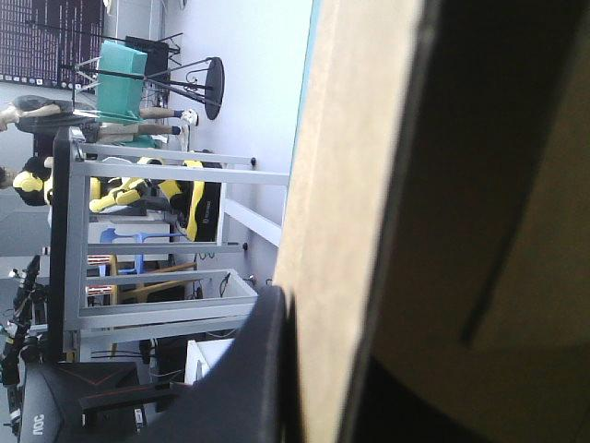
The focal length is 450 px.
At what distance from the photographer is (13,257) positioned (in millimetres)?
4271

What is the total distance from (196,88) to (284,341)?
3443 millimetres

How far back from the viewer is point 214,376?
77 millimetres

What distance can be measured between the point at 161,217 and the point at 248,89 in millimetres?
1537

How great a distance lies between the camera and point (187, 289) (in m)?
3.774

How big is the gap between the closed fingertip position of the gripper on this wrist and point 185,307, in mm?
1877

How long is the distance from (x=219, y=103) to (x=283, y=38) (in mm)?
914

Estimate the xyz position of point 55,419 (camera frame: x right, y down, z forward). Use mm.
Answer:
(-743, 698, 1455)

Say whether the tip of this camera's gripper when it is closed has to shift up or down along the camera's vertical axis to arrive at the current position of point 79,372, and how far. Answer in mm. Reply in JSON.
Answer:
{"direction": "down", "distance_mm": 584}

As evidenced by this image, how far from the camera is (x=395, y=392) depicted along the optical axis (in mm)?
69

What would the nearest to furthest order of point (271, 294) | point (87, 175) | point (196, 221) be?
point (271, 294) < point (87, 175) < point (196, 221)

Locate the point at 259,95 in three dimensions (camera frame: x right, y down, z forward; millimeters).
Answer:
(-180, -583, 2575)

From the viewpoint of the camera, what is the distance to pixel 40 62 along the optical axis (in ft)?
14.665

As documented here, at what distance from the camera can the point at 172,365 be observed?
134.41 inches

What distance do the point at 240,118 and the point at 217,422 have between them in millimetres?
2810

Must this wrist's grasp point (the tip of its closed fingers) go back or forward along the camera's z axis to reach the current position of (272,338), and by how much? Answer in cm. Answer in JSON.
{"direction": "back", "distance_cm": 3.1}

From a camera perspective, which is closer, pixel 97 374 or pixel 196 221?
pixel 97 374

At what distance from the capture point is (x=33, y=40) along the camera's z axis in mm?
4399

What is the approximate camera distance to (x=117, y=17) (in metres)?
4.524

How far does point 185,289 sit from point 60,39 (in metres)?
2.777

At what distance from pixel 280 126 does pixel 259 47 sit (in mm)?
585

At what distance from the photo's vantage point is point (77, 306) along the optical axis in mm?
1599

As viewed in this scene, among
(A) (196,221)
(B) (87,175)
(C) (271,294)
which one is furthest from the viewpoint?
(A) (196,221)

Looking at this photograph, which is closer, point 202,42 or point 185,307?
point 185,307

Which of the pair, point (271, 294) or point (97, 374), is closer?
point (271, 294)

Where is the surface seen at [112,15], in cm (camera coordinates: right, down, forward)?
(-177.3, -182.5, 457.8)

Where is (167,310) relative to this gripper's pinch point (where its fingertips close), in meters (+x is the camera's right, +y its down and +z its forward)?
(-0.501, 0.419, 1.724)
